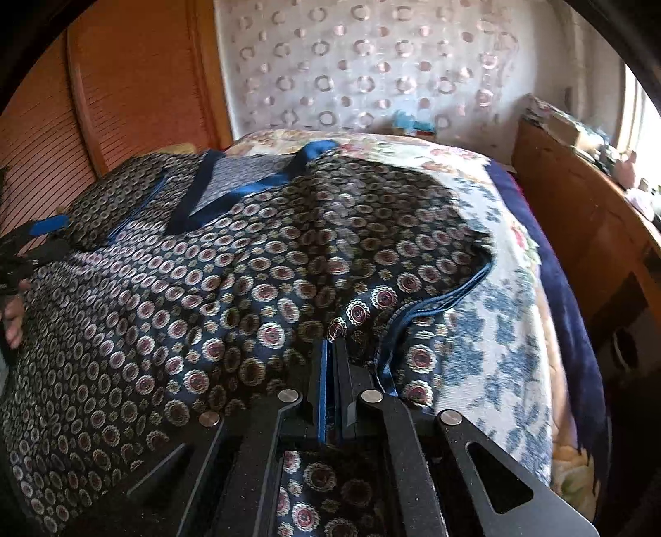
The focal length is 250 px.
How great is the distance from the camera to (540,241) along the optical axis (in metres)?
0.632

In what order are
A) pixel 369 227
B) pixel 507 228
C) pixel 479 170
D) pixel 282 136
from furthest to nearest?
pixel 282 136
pixel 479 170
pixel 507 228
pixel 369 227

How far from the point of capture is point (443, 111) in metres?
1.521

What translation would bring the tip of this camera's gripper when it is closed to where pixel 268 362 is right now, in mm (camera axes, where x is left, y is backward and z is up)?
(37, -14, -9)

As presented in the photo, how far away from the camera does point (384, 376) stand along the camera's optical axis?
0.424 feet

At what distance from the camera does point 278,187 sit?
28.8 centimetres

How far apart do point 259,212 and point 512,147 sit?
2.248 m

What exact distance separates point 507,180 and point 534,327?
1.146 metres

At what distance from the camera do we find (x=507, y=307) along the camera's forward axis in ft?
0.601

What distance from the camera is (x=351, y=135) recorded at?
4.164 feet

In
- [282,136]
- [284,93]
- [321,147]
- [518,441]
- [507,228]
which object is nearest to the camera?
[518,441]

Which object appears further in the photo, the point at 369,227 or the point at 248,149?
the point at 248,149

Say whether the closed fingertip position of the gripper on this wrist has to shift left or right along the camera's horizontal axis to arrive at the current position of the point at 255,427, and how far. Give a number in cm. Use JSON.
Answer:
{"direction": "left", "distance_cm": 2.2}

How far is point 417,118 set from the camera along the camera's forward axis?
163.2 cm

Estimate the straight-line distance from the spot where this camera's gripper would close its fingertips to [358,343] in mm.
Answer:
25

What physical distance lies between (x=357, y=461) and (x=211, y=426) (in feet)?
0.295

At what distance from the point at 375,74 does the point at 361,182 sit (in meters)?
1.894

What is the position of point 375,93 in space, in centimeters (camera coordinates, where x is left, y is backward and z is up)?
(-34.4, -157.6, 143.9)

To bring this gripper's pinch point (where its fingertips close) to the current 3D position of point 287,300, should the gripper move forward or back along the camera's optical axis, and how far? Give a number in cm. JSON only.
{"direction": "forward", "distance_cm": 4.1}

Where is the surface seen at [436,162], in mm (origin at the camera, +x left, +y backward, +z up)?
(-475, -1005, 537)

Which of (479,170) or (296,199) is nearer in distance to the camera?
(296,199)

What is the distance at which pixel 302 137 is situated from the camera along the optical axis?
1269 millimetres

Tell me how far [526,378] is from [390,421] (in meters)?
0.147

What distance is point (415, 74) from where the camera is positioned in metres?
1.375

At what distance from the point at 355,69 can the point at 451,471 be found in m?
2.168

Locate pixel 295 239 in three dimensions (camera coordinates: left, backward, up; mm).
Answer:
(28, -212, 37)

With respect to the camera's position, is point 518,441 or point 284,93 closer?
point 518,441
